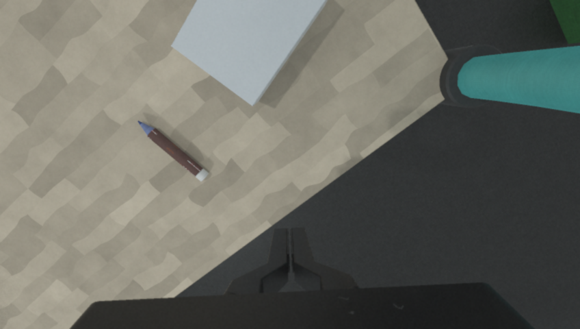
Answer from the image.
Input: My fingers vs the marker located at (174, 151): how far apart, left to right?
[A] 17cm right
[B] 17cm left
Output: B
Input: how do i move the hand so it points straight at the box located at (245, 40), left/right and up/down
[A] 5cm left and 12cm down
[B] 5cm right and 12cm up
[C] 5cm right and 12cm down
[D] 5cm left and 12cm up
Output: D
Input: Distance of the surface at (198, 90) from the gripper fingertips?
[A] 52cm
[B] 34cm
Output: B
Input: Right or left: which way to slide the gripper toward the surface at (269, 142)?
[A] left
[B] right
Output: A
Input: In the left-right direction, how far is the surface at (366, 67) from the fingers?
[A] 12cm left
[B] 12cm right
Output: B
